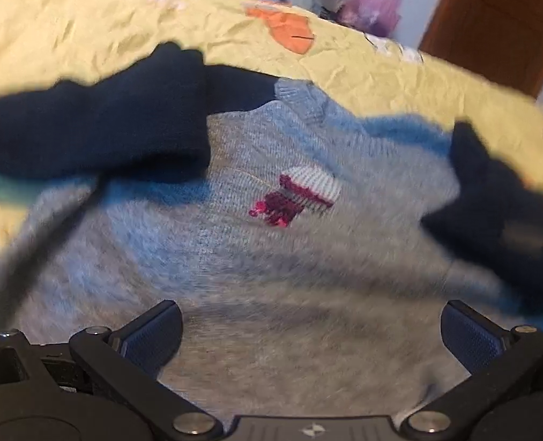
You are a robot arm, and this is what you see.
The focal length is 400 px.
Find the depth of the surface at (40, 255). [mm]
~148 mm.

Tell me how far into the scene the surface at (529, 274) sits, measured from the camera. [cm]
~18.4 cm.

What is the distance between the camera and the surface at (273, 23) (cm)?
~45.1 cm.

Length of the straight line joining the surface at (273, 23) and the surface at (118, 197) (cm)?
~35.6 cm.

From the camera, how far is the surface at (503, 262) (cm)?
~19.4 cm.

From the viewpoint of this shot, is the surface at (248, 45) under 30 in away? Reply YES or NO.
YES.

